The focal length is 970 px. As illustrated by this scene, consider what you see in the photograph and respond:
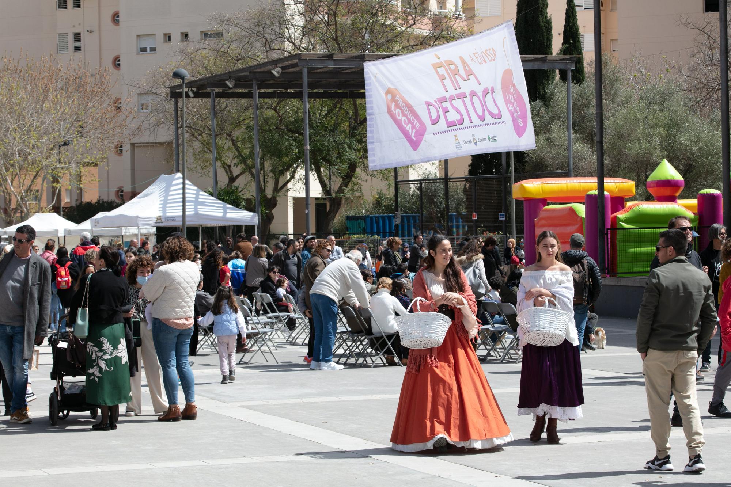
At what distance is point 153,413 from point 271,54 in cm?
3287

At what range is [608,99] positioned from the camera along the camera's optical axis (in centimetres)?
4150

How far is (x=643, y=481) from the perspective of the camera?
6312 mm

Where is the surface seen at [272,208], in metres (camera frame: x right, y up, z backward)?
(-4.44, 1.69, -46.09)

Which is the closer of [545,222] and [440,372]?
[440,372]

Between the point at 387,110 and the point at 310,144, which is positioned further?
the point at 310,144

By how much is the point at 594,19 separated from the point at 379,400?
12.2m

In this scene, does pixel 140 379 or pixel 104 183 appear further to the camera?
pixel 104 183

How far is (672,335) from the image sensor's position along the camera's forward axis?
670 centimetres

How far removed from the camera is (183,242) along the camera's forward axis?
934cm

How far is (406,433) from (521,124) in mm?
15882

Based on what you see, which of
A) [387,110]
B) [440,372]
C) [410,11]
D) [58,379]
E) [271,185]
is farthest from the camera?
[271,185]

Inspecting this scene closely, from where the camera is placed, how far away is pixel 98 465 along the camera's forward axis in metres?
7.14

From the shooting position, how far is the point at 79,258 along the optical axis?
19.7 m

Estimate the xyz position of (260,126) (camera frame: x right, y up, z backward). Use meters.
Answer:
(-4.47, 4.94, -40.91)

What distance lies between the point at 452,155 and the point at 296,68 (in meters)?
6.00

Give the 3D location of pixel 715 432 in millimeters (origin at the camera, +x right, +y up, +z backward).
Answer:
(2932, -1585, -8102)

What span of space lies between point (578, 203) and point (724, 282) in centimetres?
1584

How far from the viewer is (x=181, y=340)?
363 inches

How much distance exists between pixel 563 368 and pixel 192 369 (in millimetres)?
7168

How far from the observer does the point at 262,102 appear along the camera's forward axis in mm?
40562

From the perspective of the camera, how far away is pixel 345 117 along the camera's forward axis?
134 ft

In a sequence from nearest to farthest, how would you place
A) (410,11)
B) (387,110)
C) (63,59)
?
(387,110)
(410,11)
(63,59)
